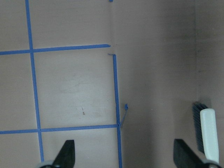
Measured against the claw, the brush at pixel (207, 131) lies right.
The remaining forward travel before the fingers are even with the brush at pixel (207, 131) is 0.26 meters.
